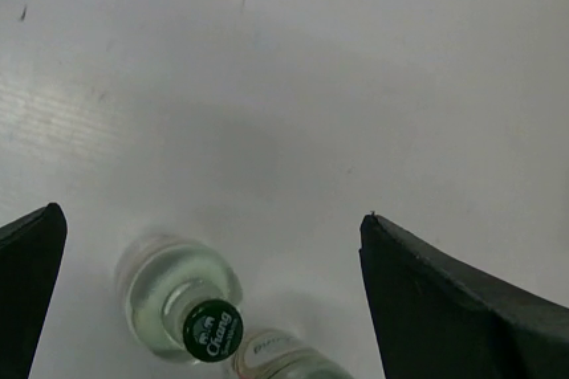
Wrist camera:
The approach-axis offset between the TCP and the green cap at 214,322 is 0.2 inches.
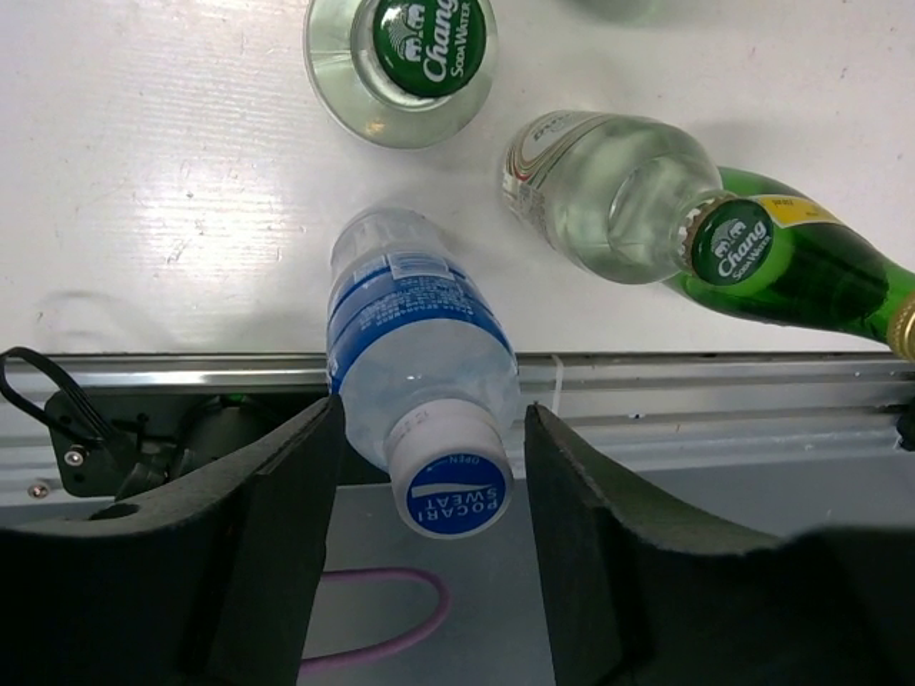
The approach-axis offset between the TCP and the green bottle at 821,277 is 2.9 inches.
